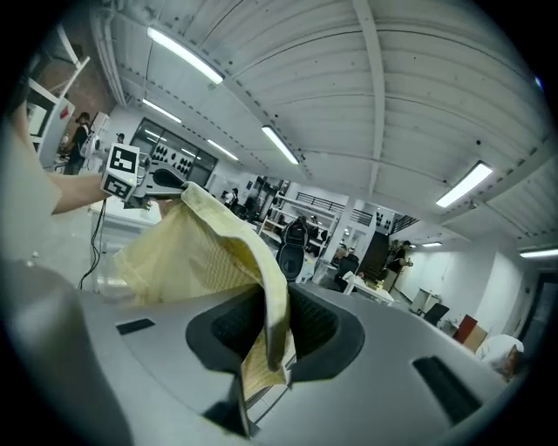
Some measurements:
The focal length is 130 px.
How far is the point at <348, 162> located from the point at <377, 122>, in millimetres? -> ~1366 millimetres
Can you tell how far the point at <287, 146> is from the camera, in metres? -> ~2.347 metres
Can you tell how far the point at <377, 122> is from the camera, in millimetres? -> ~1090 millimetres
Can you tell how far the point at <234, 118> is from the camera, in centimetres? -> ~241.9 centimetres
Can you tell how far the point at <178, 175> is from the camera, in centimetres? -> ~26.5 centimetres
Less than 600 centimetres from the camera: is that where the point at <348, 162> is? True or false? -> true
